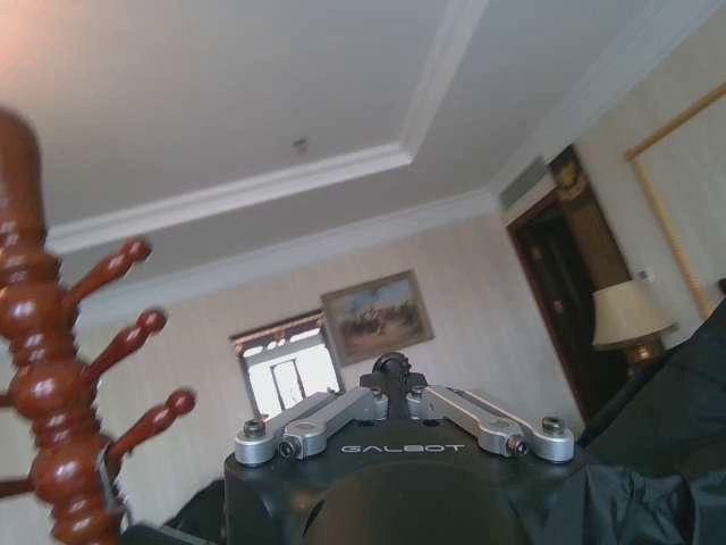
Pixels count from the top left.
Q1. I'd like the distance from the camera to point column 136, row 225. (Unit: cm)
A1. 261.5 centimeters

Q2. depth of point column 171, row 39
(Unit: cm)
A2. 155.8 centimeters

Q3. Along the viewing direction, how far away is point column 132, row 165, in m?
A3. 2.188 meters

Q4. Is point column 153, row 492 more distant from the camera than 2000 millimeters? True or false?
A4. true

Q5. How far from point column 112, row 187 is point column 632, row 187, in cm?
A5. 287.0 centimeters

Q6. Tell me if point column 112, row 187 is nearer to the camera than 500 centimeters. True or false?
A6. true

